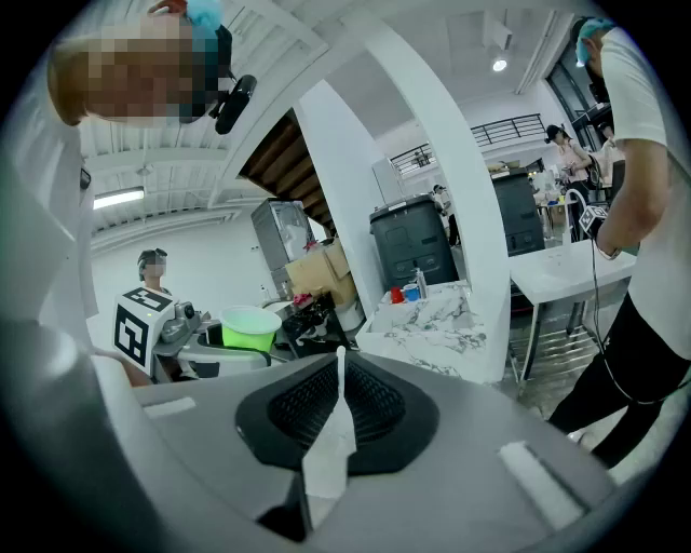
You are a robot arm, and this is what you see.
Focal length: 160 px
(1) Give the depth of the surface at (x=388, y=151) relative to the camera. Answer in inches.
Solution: 184.2 inches
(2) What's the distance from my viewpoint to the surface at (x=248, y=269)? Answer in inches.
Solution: 121.8 inches
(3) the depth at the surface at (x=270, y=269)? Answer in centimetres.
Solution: 203.9 centimetres
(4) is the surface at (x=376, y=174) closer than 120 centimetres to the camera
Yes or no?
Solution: no
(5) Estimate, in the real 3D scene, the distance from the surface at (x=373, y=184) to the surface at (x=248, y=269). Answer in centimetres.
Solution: 282.9 centimetres
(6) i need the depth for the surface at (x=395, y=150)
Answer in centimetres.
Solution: 459.9 centimetres
